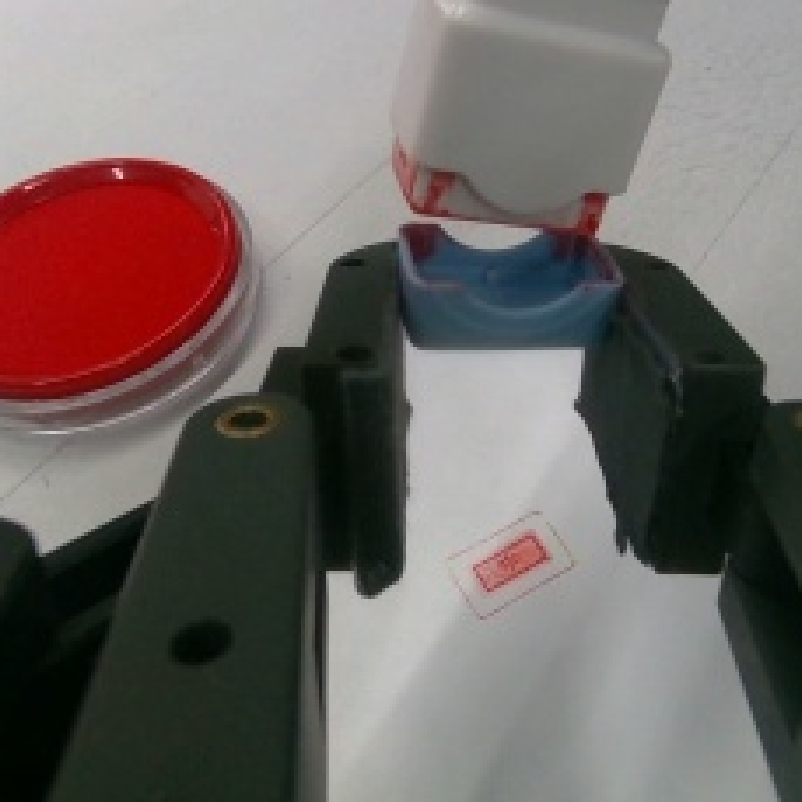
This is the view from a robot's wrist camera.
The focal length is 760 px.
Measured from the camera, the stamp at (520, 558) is fifteen centimetres away.
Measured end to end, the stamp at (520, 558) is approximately two centimetres.
